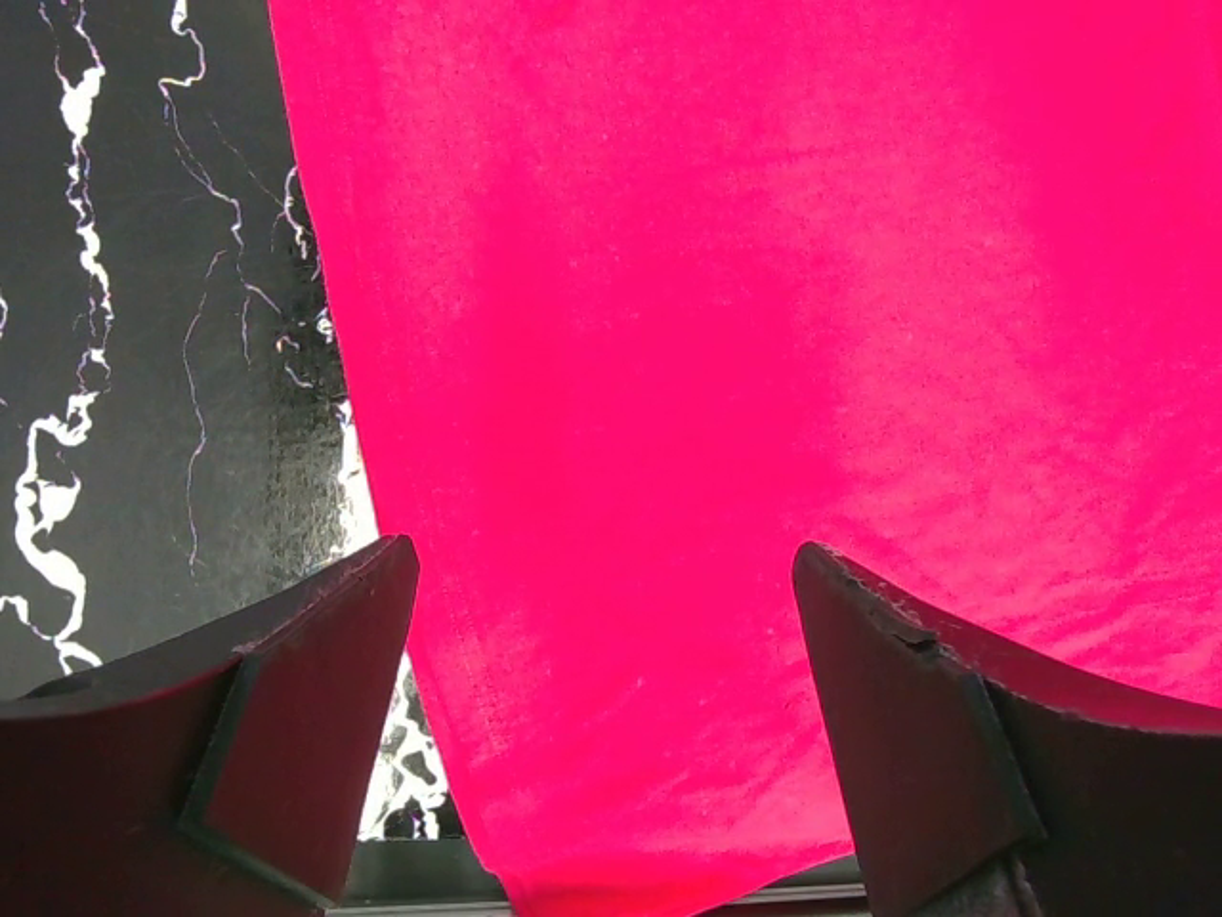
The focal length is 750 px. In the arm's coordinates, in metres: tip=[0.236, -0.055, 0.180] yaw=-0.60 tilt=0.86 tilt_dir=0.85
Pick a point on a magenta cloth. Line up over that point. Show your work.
Magenta cloth: at (711, 285)
Where the gripper would land: (551, 506)
Gap right in the picture ≈ 0.068 m
Gap up in the picture ≈ 0.097 m
Picture right, in the arm's axes = (cos(yaw), sin(yaw)) = (cos(-0.60), sin(-0.60)) = (0.825, -0.565)
Picture up, in the arm's axes = (-sin(yaw), cos(yaw)) = (0.565, 0.825)
Move = gap right × picture right + gap up × picture up = 0.068 × (0.825, -0.565) + 0.097 × (0.565, 0.825) = (0.111, 0.042) m
New position = tip + move = (0.236, -0.055) + (0.111, 0.042) = (0.347, -0.013) m
Length of the move = √(0.111² + 0.042²) = 0.119 m
Lined up before the move (within 0.02 m)? 0.119 ≥ 0.02, so no
